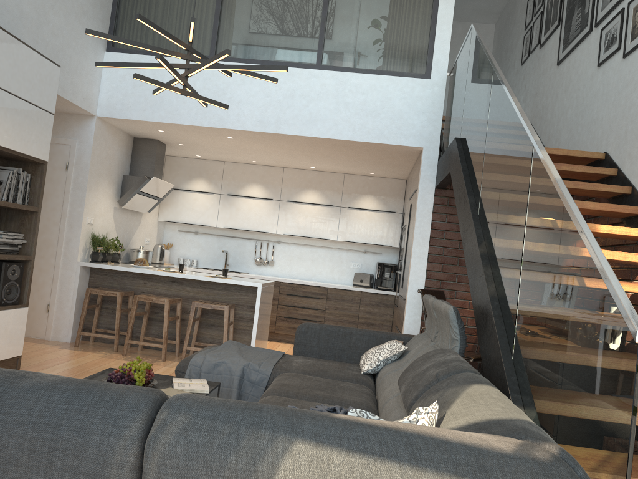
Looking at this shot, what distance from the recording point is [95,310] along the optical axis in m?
5.91

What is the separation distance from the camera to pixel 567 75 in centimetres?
557

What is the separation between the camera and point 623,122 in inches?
164

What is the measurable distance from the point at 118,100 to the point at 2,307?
8.62ft

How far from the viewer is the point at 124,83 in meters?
5.86

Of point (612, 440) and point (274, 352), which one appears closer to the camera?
point (612, 440)

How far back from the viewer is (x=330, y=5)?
18.9 ft

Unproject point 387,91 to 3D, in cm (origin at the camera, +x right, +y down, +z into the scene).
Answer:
(70, -150, 563)

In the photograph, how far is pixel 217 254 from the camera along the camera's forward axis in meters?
8.13

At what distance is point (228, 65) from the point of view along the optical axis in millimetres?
3055

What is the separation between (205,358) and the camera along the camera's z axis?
12.0 ft

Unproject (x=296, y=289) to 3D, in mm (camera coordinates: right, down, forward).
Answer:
(-297, 666, 7429)

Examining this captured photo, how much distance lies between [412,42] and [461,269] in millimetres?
2381

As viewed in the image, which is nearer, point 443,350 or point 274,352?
point 443,350

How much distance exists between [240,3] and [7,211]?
314cm

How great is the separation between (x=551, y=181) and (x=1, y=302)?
3.98m

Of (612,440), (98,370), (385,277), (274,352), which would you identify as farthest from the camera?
(385,277)

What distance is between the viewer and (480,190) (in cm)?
345

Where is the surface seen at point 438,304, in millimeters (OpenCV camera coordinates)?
(719, 390, 3311)

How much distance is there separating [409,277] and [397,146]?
4.42 ft

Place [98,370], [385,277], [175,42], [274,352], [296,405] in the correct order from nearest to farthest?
[296,405], [175,42], [274,352], [98,370], [385,277]

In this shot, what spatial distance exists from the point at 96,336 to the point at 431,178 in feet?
12.3

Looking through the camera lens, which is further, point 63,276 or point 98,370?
point 63,276
